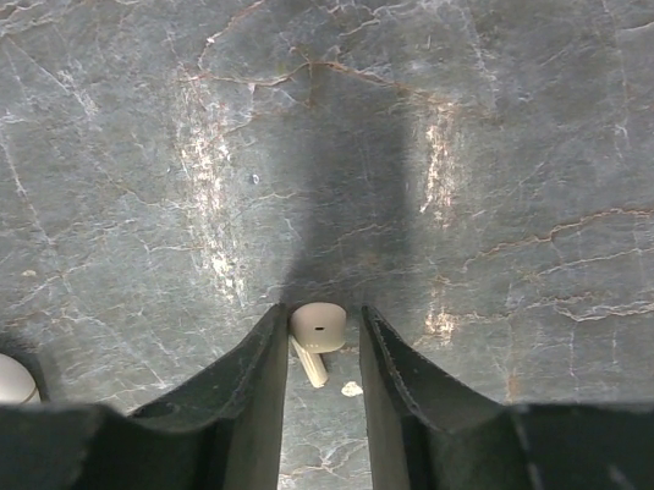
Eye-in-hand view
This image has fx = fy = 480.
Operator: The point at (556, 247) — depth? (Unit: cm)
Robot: Somewhere near 14.0 cm.
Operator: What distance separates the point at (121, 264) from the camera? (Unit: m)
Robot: Somewhere near 0.150 m.
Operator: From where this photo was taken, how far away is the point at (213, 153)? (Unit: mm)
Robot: It's 136 mm away.
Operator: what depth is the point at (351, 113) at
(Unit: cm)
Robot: It's about 13.0 cm away.
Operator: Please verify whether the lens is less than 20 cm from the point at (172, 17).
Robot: yep
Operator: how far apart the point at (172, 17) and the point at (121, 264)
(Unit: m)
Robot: Best guess: 0.074 m.
